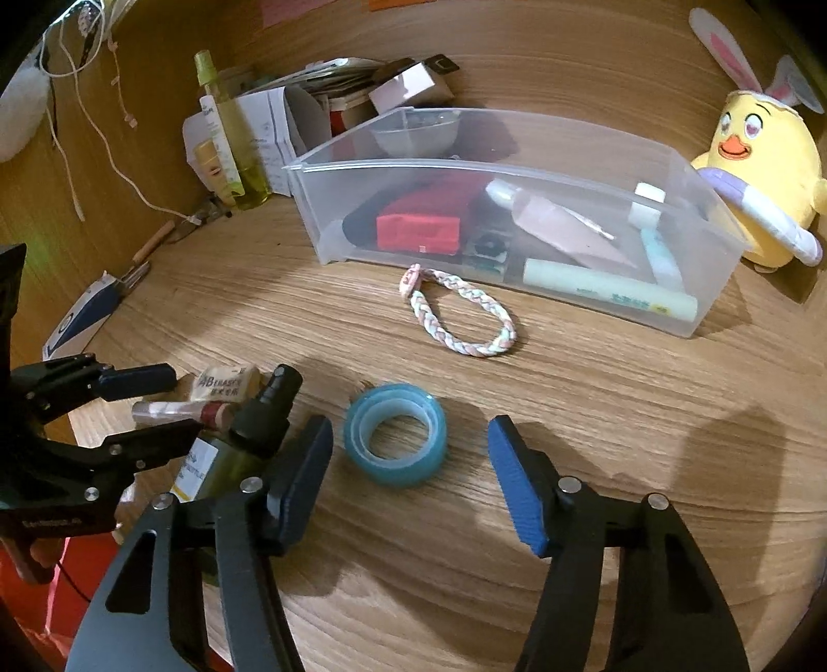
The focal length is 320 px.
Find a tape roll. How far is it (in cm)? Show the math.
Pixel: (386, 402)
Edge pixels: (344, 435), (446, 435)
Size in the image = 446 − 344 = 102 px
True size ≈ 3.8 cm
Distance = focal length × true size / size in the image = 320 × 3.8 / 102 = 11.9 cm
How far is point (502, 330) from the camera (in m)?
0.152
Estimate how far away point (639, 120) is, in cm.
21.8
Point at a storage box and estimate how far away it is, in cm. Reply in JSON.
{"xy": [581, 213], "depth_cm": 11.9}
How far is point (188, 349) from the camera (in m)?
0.188
